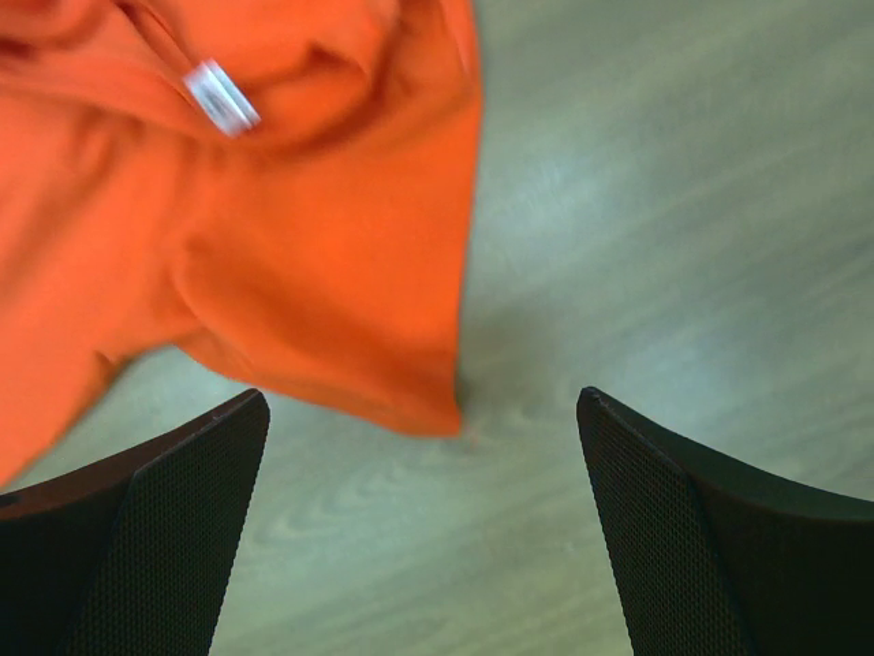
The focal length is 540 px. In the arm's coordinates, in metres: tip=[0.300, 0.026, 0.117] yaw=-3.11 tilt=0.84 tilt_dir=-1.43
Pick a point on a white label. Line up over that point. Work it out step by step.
White label: at (221, 96)
Going straight down, the gripper lands at: (453, 365)
Offset right in the picture: about -0.096 m
Offset up in the picture: about 0.119 m
Picture right, in the arm's axes = (cos(yaw), sin(yaw)) = (cos(-3.11), sin(-3.11)) = (-1.000, -0.032)
Picture up, in the arm's axes = (-sin(yaw), cos(yaw)) = (0.032, -1.000)
Move = offset right * picture right + offset up * picture up = -0.096 * (-1.000, -0.032) + 0.119 * (0.032, -1.000) = (0.100, -0.116) m
New position = tip + move = (0.300, 0.026) + (0.100, -0.116) = (0.400, -0.090) m
Distance to move = sqrt(0.100^2 + (-0.116)^2) = 0.153 m
Already lined up (within 0.02 m)? 0.153 >= 0.02, so no
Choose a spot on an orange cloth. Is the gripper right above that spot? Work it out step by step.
Orange cloth: at (302, 274)
Going straight down, the gripper lands at: (453, 365)
Offset right in the picture: about -0.070 m
Offset up in the picture: about 0.043 m
Picture right, in the arm's axes = (cos(yaw), sin(yaw)) = (cos(-3.11), sin(-3.11)) = (-1.000, -0.032)
Picture up, in the arm's axes = (-sin(yaw), cos(yaw)) = (0.032, -1.000)
Move = offset right * picture right + offset up * picture up = -0.070 * (-1.000, -0.032) + 0.043 * (0.032, -1.000) = (0.071, -0.041) m
New position = tip + move = (0.300, 0.026) + (0.071, -0.041) = (0.371, -0.015) m
Distance to move = sqrt(0.071^2 + (-0.041)^2) = 0.082 m
Lined up (within 0.02 m)? 0.082 >= 0.02, so no
